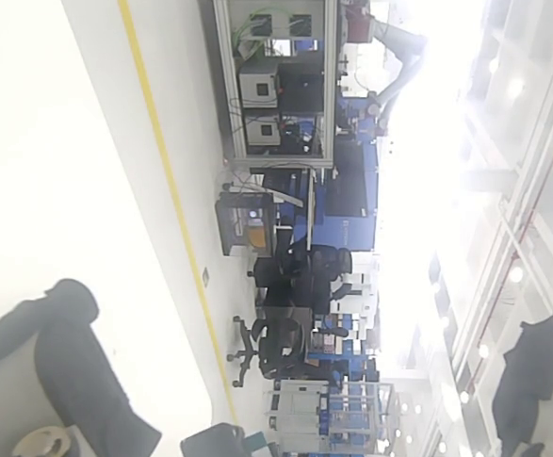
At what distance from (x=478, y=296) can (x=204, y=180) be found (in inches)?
199.64

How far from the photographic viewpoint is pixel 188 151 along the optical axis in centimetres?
278.7

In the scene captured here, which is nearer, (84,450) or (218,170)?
(84,450)

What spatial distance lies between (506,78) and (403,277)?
315.5 centimetres

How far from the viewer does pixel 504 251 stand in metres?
5.970

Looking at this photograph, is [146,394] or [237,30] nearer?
[146,394]

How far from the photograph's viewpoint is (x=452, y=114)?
21.908 feet

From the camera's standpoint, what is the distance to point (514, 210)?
5.848 m

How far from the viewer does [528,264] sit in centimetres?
556.1

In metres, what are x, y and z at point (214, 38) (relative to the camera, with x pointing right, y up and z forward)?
(-0.391, 1.224, 3.270)

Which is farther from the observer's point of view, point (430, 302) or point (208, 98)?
point (430, 302)

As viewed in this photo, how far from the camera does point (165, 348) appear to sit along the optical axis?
2.188ft

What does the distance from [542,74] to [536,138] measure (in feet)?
2.628

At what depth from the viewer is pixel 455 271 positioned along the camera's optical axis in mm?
6619

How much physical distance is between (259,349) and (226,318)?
72.6cm

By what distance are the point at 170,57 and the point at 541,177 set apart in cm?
503.8

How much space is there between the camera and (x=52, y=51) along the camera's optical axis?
18.17 inches

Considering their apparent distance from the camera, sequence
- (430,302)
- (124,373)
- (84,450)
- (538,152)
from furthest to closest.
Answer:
(430,302) > (538,152) > (124,373) > (84,450)

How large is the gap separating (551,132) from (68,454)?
6400mm

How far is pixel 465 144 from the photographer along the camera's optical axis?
664.4 centimetres

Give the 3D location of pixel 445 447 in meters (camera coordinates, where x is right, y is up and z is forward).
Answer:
(2.608, -3.384, 5.696)

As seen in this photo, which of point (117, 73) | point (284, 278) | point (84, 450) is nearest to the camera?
point (84, 450)

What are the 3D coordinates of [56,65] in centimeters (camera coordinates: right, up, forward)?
(-20.5, 14.3, 46.4)
